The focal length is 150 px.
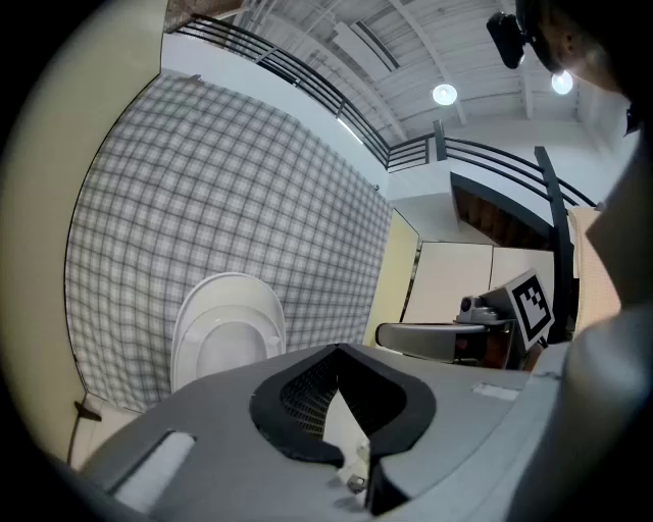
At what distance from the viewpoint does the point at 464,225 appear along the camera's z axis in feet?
8.26

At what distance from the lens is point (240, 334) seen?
1.472 feet

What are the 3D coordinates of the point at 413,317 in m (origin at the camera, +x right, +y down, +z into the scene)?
(1.033, 0.673, 1.701)

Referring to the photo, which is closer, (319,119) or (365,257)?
(365,257)

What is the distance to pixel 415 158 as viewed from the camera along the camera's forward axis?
2.13 metres

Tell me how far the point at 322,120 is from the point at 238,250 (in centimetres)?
189.0

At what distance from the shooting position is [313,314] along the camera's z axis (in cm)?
89.2

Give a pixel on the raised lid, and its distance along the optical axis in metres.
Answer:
(230, 333), 0.429 metres

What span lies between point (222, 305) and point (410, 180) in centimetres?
277.2

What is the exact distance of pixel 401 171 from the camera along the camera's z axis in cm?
228.4

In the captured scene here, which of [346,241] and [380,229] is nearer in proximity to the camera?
[346,241]

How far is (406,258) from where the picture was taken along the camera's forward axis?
1.61 metres

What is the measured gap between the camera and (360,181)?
102.9 cm

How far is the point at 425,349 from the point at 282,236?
70.5 cm

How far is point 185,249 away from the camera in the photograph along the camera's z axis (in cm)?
47.1

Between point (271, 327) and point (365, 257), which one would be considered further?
point (365, 257)

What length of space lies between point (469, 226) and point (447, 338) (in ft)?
12.15

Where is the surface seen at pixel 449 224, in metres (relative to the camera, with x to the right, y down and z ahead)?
(2.176, -0.692, 2.352)
